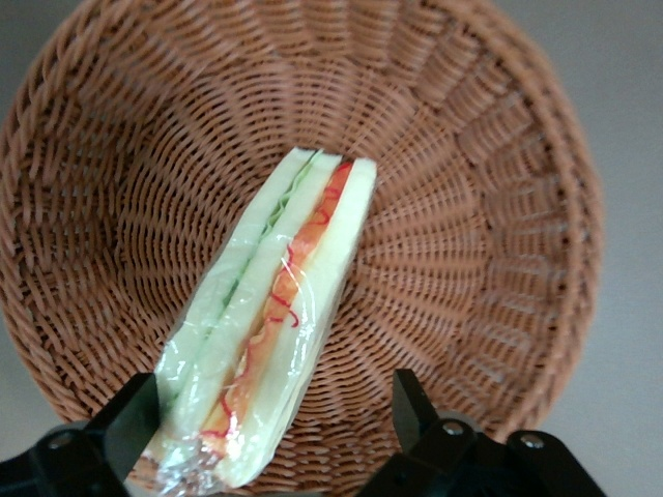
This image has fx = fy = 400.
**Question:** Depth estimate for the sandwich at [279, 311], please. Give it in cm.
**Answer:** 15.8

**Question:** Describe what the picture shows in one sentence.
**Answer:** A sandwich wrapped in clear plastic lies in a round brown wicker basket on a grey surface, with black gripper fingers at the bottom of the view.

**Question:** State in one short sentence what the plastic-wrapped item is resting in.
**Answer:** The plastic-wrapped sandwich is in a round wicker basket.

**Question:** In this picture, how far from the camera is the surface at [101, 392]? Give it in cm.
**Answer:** 22.3

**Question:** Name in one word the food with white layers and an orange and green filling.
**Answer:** Sandwich

